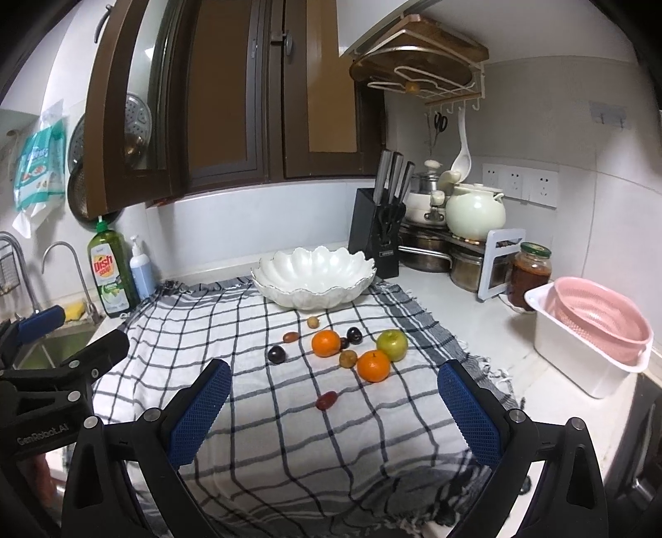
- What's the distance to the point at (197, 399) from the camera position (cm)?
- Maybe 8 cm.
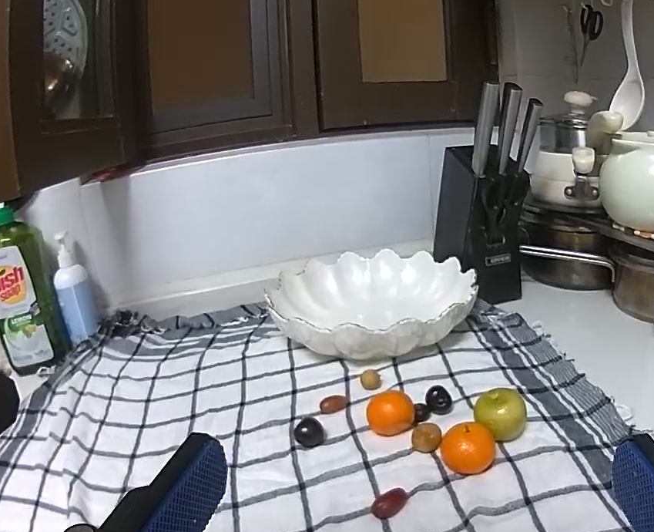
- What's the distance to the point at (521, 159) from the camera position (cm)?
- Maybe 61 cm.
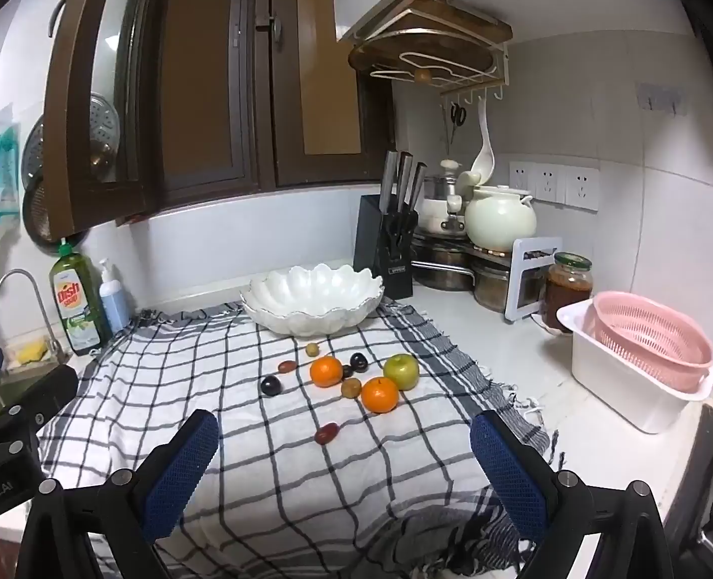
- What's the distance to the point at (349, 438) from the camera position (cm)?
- Maybe 32 cm.
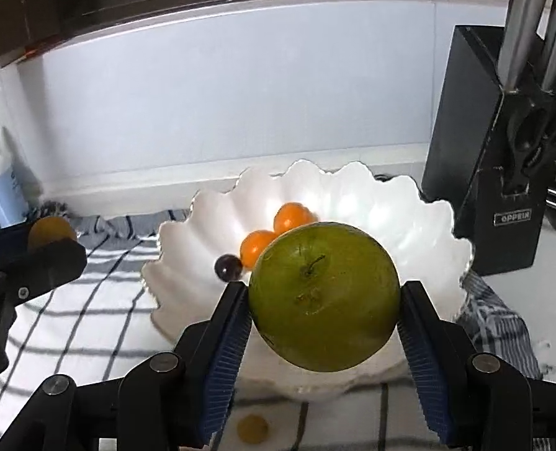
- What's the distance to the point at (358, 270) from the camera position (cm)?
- Maybe 10 cm.
